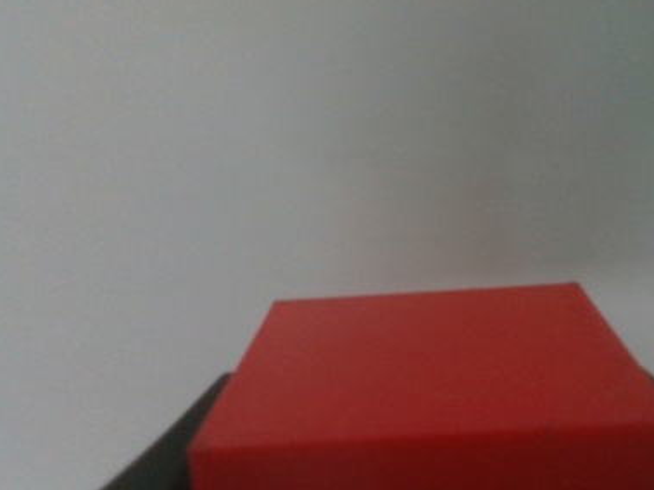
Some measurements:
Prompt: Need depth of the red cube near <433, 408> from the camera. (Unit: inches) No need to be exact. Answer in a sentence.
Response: In this image, the depth of the red cube near <433, 408> is roughly 4 inches.

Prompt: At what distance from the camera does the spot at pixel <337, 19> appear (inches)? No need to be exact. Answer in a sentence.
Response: From the look of it, the spot at pixel <337, 19> is 6 inches from the camera.

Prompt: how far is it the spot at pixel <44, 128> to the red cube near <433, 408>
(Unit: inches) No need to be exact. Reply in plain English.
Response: Straight-line distance, the spot at pixel <44, 128> to the red cube near <433, 408>: 5 inches.

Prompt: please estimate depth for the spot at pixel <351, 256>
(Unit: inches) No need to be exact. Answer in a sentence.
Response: The camera depth at the spot at pixel <351, 256> is 7 inches.

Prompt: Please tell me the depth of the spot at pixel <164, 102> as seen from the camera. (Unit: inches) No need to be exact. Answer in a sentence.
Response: The distance from the camera to the spot at pixel <164, 102> is 7 inches.

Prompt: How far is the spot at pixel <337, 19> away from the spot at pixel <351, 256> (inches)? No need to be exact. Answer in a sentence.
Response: The segment joining the spot at pixel <337, 19> and the spot at pixel <351, 256> has a length of 2 inches.

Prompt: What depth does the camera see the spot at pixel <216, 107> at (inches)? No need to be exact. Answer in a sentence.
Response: Seen from the camera, the spot at pixel <216, 107> lies at a depth of 7 inches.

